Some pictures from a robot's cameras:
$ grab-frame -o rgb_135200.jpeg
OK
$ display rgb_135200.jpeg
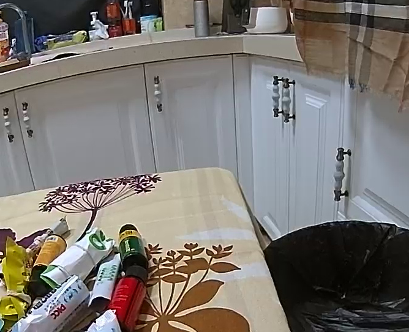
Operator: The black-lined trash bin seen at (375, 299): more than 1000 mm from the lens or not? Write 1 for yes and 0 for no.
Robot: 0
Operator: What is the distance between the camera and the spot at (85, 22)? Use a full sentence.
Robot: Judging by eye, the spot at (85, 22) is 1642 mm from the camera.
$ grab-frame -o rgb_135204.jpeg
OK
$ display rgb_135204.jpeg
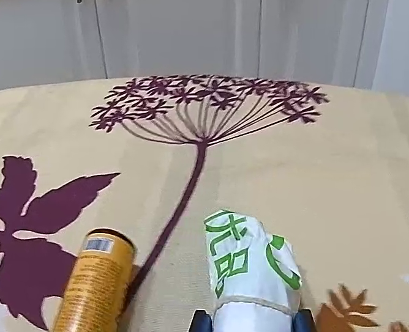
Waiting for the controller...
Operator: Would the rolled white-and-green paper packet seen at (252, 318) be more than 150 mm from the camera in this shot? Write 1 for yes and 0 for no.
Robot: 0
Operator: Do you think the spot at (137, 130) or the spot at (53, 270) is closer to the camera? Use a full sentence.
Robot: Between the spot at (53, 270) and the spot at (137, 130), the nearer to the camera turns out to be the spot at (53, 270).
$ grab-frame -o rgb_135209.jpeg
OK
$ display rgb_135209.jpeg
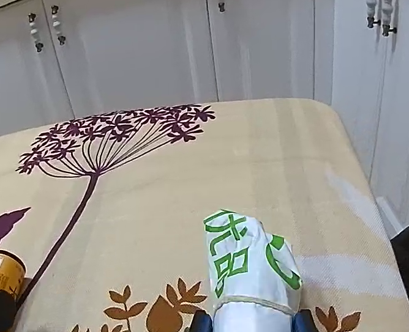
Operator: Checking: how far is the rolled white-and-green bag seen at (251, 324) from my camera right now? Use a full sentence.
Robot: The rolled white-and-green bag seen at (251, 324) is at a depth of 104 mm.
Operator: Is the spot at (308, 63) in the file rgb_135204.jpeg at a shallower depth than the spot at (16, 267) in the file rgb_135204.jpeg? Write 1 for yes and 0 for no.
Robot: 0
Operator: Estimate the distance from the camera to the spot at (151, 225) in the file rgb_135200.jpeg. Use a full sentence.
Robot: The distance between the camera and the spot at (151, 225) in the file rgb_135200.jpeg comes out to 397 mm.
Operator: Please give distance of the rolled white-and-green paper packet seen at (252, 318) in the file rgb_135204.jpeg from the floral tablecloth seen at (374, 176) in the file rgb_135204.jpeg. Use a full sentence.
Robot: The estimated distance from the floral tablecloth seen at (374, 176) in the file rgb_135204.jpeg to the rolled white-and-green paper packet seen at (252, 318) in the file rgb_135204.jpeg is 130 mm.
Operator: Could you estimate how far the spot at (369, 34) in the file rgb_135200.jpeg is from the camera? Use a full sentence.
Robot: The camera depth at the spot at (369, 34) in the file rgb_135200.jpeg is 527 mm.
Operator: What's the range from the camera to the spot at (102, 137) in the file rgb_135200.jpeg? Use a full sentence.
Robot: The photo places the spot at (102, 137) in the file rgb_135200.jpeg at a depth of 1240 mm.
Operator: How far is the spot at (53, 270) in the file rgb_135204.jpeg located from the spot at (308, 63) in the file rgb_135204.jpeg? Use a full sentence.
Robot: The spot at (53, 270) in the file rgb_135204.jpeg and the spot at (308, 63) in the file rgb_135204.jpeg sit about 1017 mm from each other.
